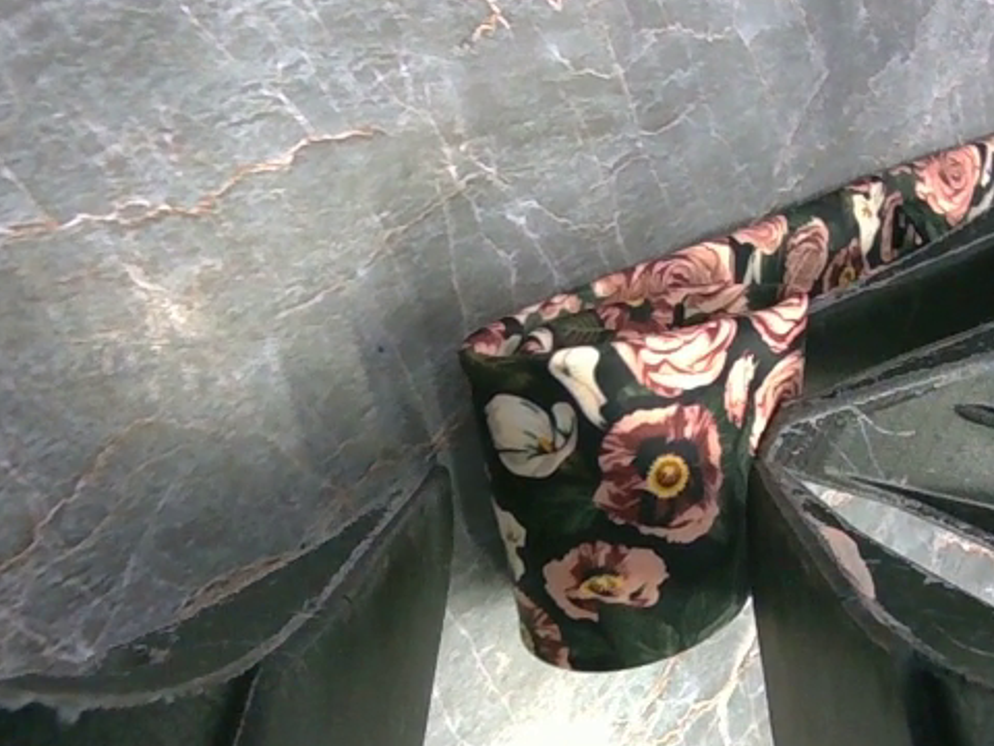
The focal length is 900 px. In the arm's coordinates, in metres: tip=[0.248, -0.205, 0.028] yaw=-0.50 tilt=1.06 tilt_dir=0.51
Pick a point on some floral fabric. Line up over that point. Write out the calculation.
Floral fabric: pixel (632, 376)
Spot straight below the gripper: (594, 485)
Gap right in the image ≈ -0.008 m (as if seen from straight overhead; perspective puts the point's pixel right of the landing spot)
Gap up in the image ≈ 0.019 m
Image right, in the arm's axes = (cos(yaw), sin(yaw)) = (cos(-0.50), sin(-0.50)) = (0.878, -0.479)
Image up, in the arm's axes = (-sin(yaw), cos(yaw)) = (0.479, 0.878)
Move = gap right × image right + gap up × image up = -0.008 × (0.878, -0.479) + 0.019 × (0.479, 0.878) = (0.002, 0.021) m
Target = tip + move = (0.248, -0.205) + (0.002, 0.021) = (0.250, -0.184) m
Length of the move = √(0.002² + 0.021²) = 0.021 m
Lined up to begin with (within 0.02 m)? 0.021 ≥ 0.02, so no
